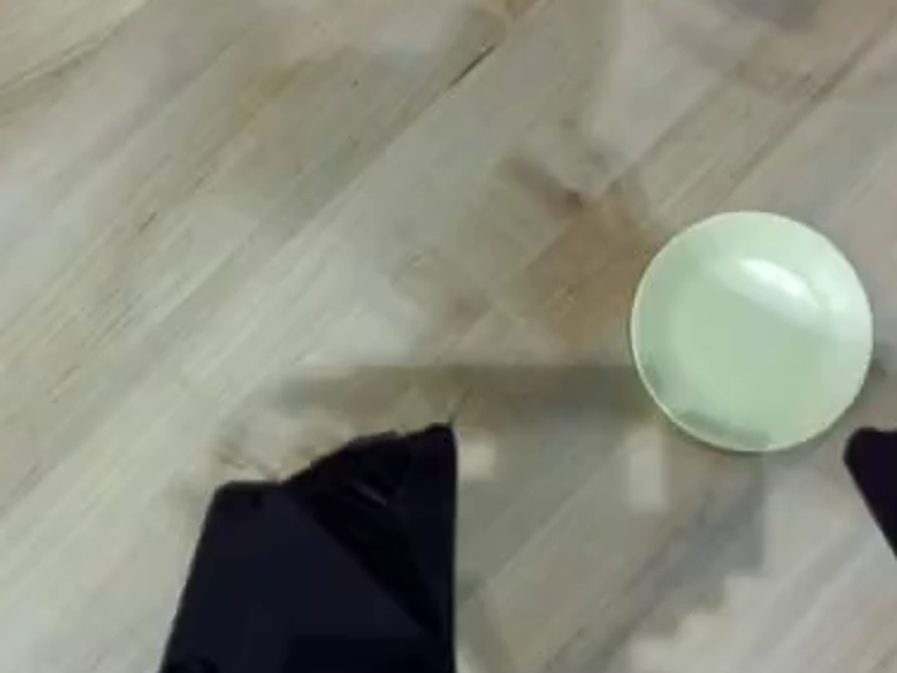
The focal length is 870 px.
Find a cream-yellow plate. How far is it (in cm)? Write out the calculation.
Location: (752, 306)
Edges: (631, 331), (871, 331)
Size in the image = 871 - 631 = 240 px
Actual size ~ 11.3 cm
Distance = focal length * actual size / size in the image = 870 * 11.3 / 240 = 41.0 cm
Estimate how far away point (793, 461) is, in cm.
41.4
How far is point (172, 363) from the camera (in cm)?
41.4
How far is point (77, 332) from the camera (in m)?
0.41
